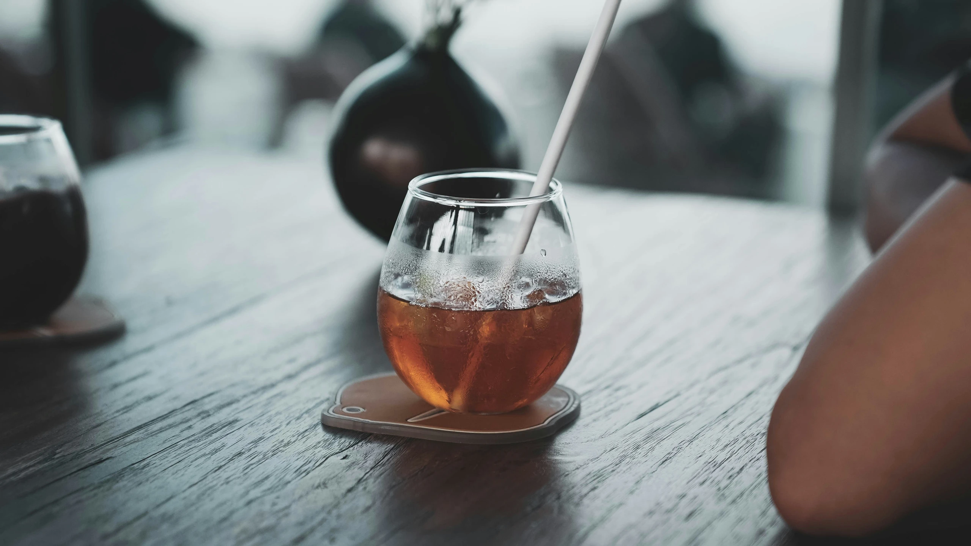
(1) how far is it the dark vase located at column 411, row 130 to the spot at pixel column 911, row 438
Give it in inches. A rough figure will do.
Solution: 17
(2) How far apart, point to point, are the spot at pixel column 109, row 379 and the glass rim located at column 482, row 201, in inches? A rough figure will do.
Solution: 9
(3) Does the glass rim located at column 482, row 201 lie beyond 60 inches of the camera?
Solution: Nope
(4) How much distance separates the camera from the round stemless glass located at column 479, row 291, in inches? A rough figure will do.
Solution: 25
(5) Is the distance from the camera to the dark vase located at column 411, row 130 smaller than the distance from the camera to the paper coaster located at column 443, row 425?
Solution: Nope
(6) Depth estimate for the spot at pixel column 911, row 438, please. Give it in inches. A rough figure will do.
Solution: 22
(7) How far away does the spot at pixel column 70, row 464 sit from the point where this was shot, in inches? A rough figure will do.
Solution: 25
